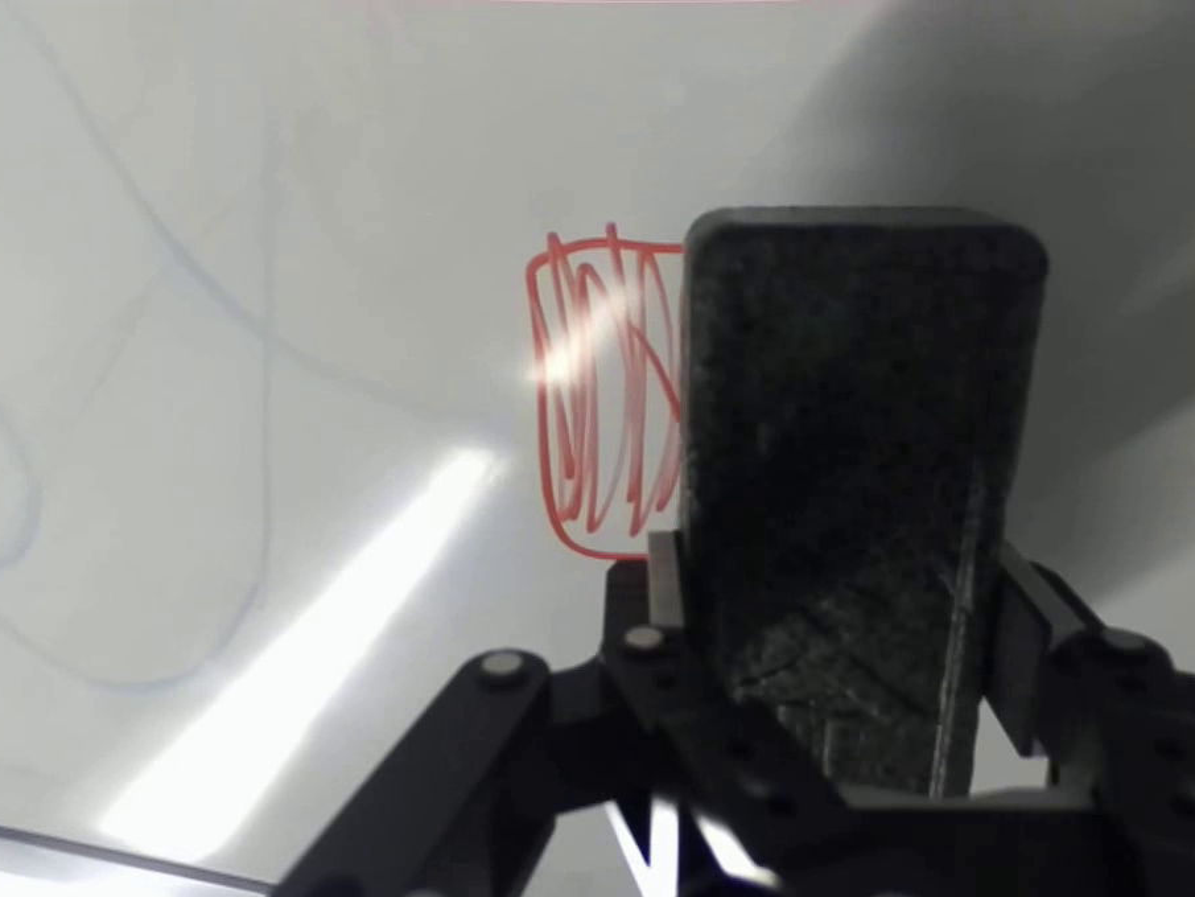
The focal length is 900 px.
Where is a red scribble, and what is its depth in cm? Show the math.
Pixel: (606, 395)
Edges: (600, 559), (603, 234)
Size in pixels = √((603 - 600)² + (559 - 234)²) = 325 px
Physical size ≈ 7.8 cm
Distance = focal length × physical size / size in pixels = 900 × 7.8 / 325 = 21.6 cm
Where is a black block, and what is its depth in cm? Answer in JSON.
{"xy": [864, 370], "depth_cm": 13.5}
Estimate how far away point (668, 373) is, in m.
0.201
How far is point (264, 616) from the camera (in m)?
0.243
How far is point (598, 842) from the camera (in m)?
0.266
